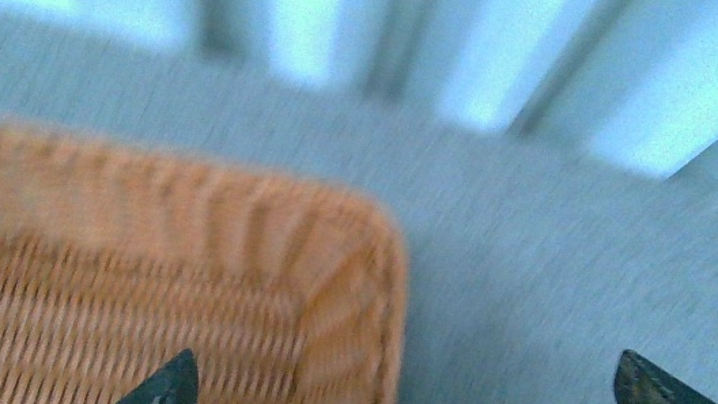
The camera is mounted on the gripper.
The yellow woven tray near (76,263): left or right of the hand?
Left.

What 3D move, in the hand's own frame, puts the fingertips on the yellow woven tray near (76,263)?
14.9 centimeters to the left, then 7.7 centimeters down, then 15.7 centimeters forward.

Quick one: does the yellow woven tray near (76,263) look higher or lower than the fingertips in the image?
Higher.

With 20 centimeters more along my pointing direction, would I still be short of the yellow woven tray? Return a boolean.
False

